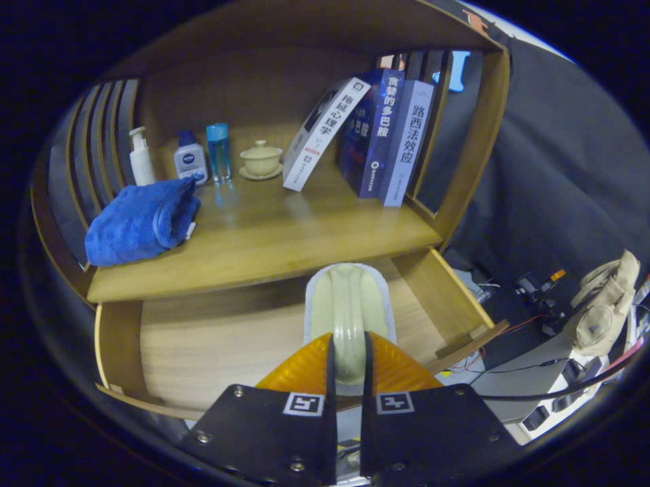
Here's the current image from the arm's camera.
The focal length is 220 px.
How far away from the viewer does the pulled-out wooden drawer located at (198, 345) sit? A rough figure will do. -> 25 cm
Say the depth of the point at (505, 269). A rough figure will do. -> 84 cm
Is the separation between the countertop located at (266, 237) and the camera under 50 cm? Return a boolean. -> True
Which of the point at (191, 228) or the scrub brush located at (347, 308) is the shorter distance from the camera? -> The scrub brush located at (347, 308)
